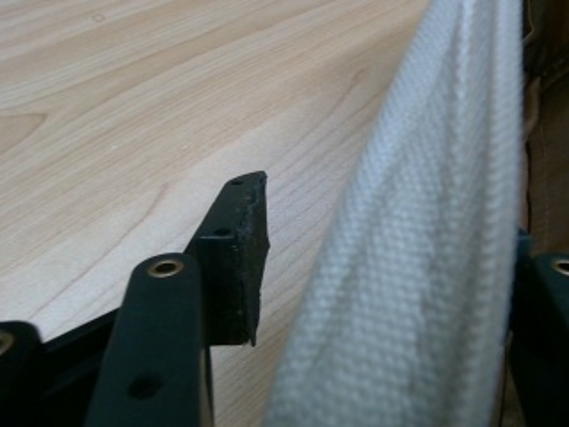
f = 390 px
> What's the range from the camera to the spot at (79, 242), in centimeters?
14.2
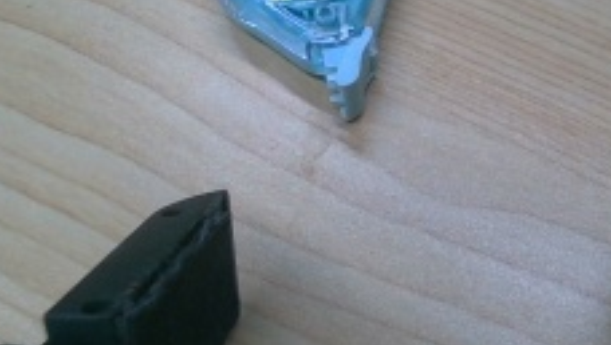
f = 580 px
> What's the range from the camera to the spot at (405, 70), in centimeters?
12.8
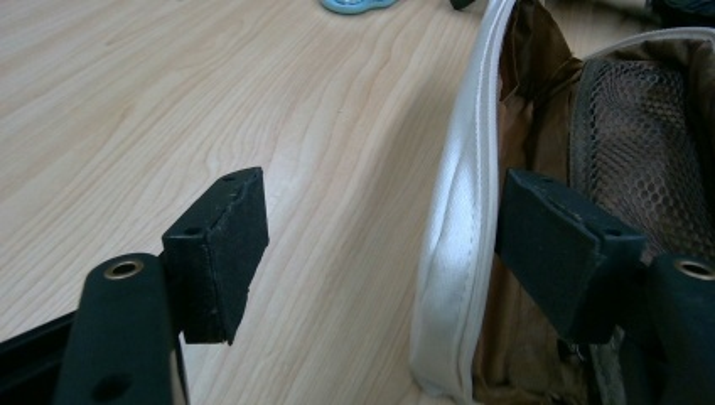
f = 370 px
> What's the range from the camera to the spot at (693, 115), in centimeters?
18.0
